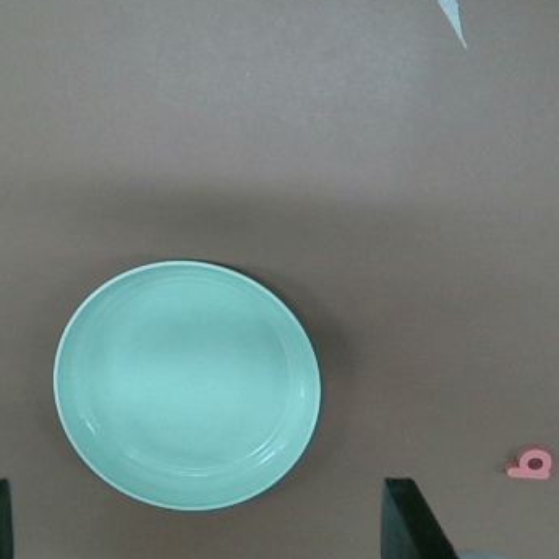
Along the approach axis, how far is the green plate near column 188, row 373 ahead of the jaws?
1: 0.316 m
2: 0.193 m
1
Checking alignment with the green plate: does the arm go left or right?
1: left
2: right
1
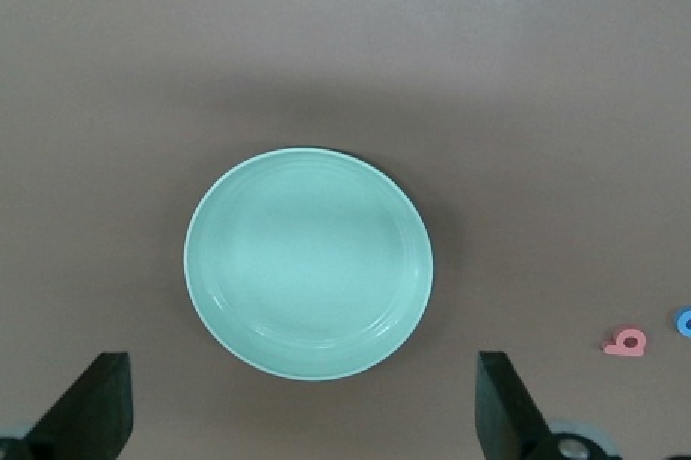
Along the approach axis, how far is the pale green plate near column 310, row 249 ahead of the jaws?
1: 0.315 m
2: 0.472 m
1
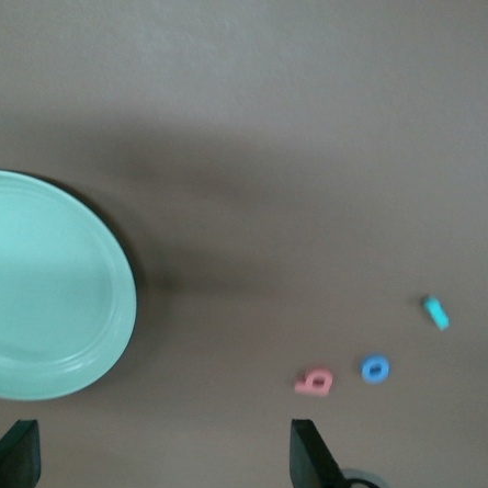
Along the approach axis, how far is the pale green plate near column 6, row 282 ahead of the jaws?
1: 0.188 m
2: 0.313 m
1
